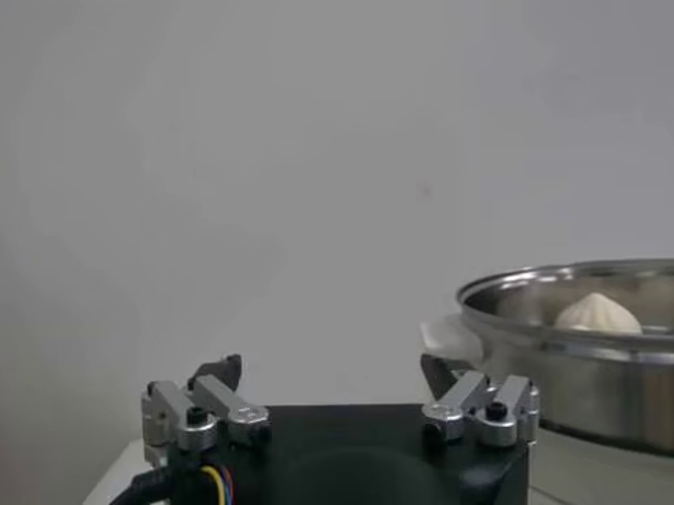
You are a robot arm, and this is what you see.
Query: Report the depth value at the steamer located at (607, 371).
Result: 11.3 inches
Query: Is the spot at pixel (327, 402) in excess of 50 inches from the lens? (yes/no)
Result: no
Query: Need to know the nearer one: the spot at pixel (578, 143) or the spot at pixel (529, 336).
Result: the spot at pixel (529, 336)
Query: Let me know the depth of the spot at pixel (577, 133).
Result: 26.0 inches
Query: Depth-wise, which is further back, the spot at pixel (630, 365) or the spot at pixel (133, 470)?
Result: the spot at pixel (133, 470)
Query: how far is it the steamer located at (607, 371) to the spot at pixel (529, 336)
Result: 2.0 inches
Query: The spot at pixel (133, 470) and the spot at pixel (327, 402): distance?
Result: 11.5 inches
Query: Find the distance between the spot at pixel (302, 295) and the camera.
Result: 26.4 inches
